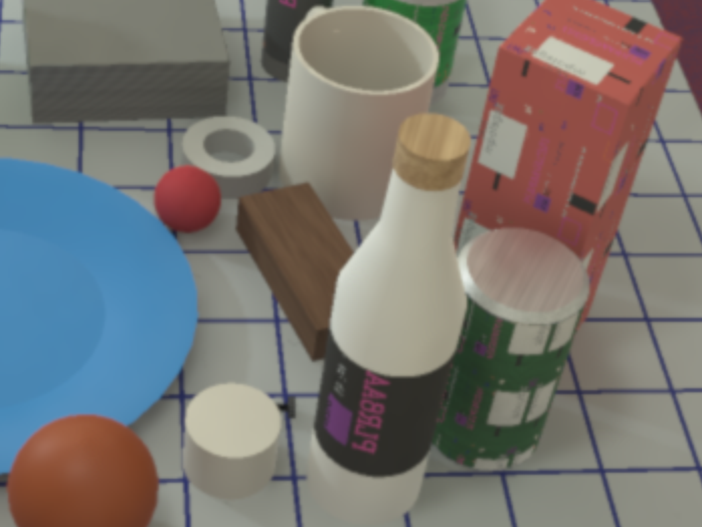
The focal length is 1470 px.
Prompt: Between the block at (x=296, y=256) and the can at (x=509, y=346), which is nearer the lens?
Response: the can

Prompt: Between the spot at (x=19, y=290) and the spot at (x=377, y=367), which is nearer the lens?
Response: the spot at (x=377, y=367)

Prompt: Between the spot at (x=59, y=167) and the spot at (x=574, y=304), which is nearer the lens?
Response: the spot at (x=574, y=304)

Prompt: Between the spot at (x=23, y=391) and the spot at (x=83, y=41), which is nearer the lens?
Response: the spot at (x=23, y=391)

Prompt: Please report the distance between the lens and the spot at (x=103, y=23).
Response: 93.8 centimeters

